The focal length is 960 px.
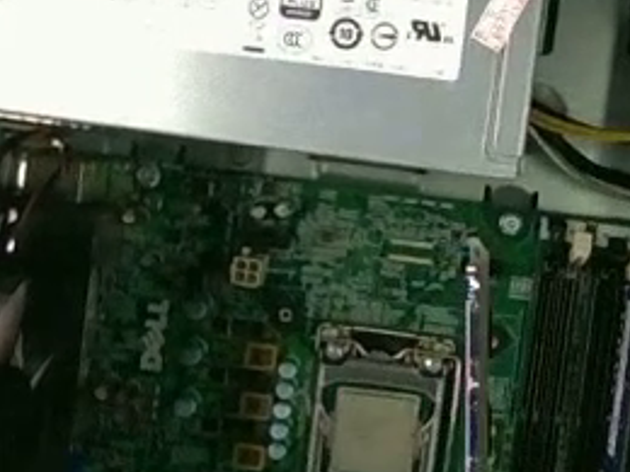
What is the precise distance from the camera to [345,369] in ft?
1.139

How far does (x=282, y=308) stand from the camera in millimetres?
353

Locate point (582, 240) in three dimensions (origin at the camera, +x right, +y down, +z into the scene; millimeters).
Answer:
(93, 2, 327)

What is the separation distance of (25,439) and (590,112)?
21.9 centimetres

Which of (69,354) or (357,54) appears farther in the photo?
(69,354)

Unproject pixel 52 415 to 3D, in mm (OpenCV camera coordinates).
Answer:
(-79, 54, 303)

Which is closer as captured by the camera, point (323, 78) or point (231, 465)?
point (323, 78)

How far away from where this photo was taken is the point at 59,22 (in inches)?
8.29

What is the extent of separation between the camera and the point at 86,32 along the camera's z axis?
0.210 m

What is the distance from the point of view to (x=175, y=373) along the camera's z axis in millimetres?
359

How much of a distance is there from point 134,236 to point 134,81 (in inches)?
6.03

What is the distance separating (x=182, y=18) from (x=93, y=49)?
20 mm

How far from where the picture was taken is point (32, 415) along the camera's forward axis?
0.284 metres

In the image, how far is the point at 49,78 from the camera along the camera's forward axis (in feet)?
0.695

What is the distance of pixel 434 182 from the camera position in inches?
13.82

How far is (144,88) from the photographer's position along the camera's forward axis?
8.27 inches

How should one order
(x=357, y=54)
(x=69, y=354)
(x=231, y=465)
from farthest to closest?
(x=231, y=465), (x=69, y=354), (x=357, y=54)

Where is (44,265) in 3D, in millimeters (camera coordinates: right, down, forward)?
(-76, 8, 283)

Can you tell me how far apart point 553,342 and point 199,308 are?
0.414ft

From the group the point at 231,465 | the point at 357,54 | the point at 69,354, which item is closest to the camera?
the point at 357,54

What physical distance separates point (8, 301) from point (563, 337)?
0.605 ft

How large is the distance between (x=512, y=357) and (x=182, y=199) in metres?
0.132
